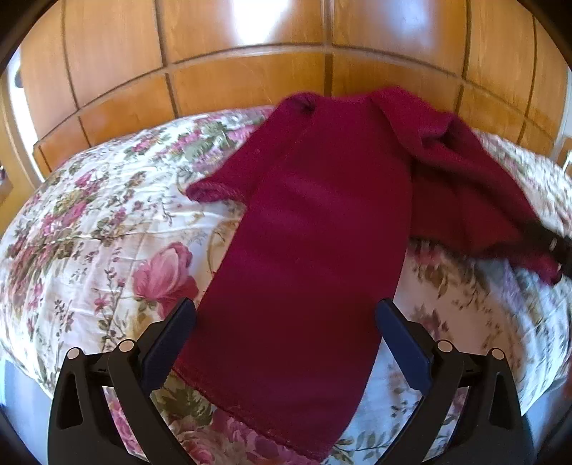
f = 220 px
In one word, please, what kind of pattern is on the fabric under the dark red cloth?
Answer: Floral
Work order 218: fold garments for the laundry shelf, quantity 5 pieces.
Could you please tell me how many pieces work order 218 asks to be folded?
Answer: Work order 218 asks for 5 pieces to be folded.
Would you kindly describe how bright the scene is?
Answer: Brightly and clearly lit.
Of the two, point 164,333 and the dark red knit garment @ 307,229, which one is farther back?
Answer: the dark red knit garment @ 307,229
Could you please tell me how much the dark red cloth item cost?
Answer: I'm sorry, but the photo doesn't show what it cost.
